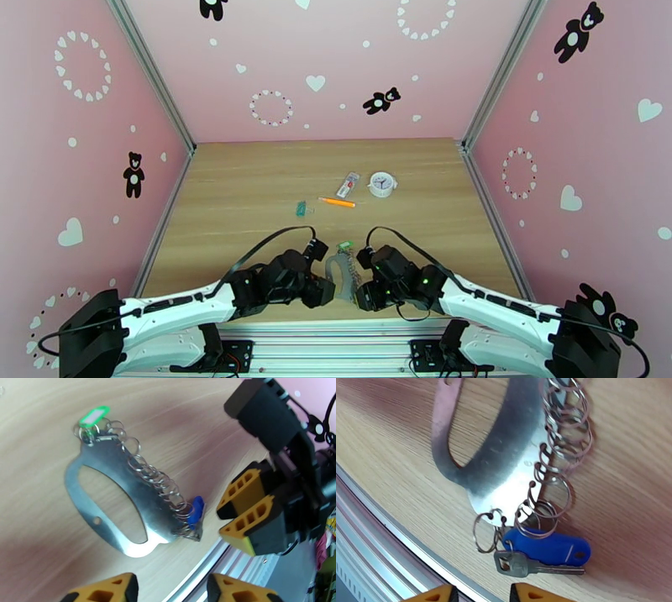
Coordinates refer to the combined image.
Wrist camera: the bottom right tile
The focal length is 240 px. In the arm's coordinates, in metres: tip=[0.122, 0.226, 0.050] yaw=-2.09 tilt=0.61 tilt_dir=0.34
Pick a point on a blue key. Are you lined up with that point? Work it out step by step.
Blue key: at (548, 550)
Where the gripper would land if it went straight down: (515, 562)
Error right in the image ≈ 0.018 m
Error up in the image ≈ 0.010 m
Image right, in the arm's axes = (cos(yaw), sin(yaw)) = (cos(-2.09), sin(-2.09)) = (-0.496, -0.868)
Image up, in the arm's axes = (-sin(yaw), cos(yaw)) = (0.868, -0.496)
Move = error right · image right + error up · image up = 0.018 · (-0.496, -0.868) + 0.010 · (0.868, -0.496) = (0.000, -0.021) m
New position = tip + move = (0.122, 0.226) + (0.000, -0.021) = (0.122, 0.205) m
Distance to move = √(0.000² + (-0.021)²) = 0.021 m
Lined up (within 0.02 m)? 0.021 ≥ 0.02, so no
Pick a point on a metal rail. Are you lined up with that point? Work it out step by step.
Metal rail: at (389, 541)
Where the gripper would land if it went straight down: (515, 562)
Error right in the image ≈ -0.117 m
Error up in the image ≈ -0.015 m (as if seen from straight overhead; perspective puts the point's pixel above the landing spot)
Image right, in the arm's axes = (cos(yaw), sin(yaw)) = (cos(-2.09), sin(-2.09)) = (-0.496, -0.868)
Image up, in the arm's axes = (-sin(yaw), cos(yaw)) = (0.868, -0.496)
Move = error right · image right + error up · image up = -0.117 · (-0.496, -0.868) + (-0.015) · (0.868, -0.496) = (0.045, 0.109) m
New position = tip + move = (0.122, 0.226) + (0.045, 0.109) = (0.167, 0.335) m
Distance to move = √(0.045² + 0.109²) = 0.118 m
Lined up (within 0.02 m)? 0.118 ≥ 0.02, so no
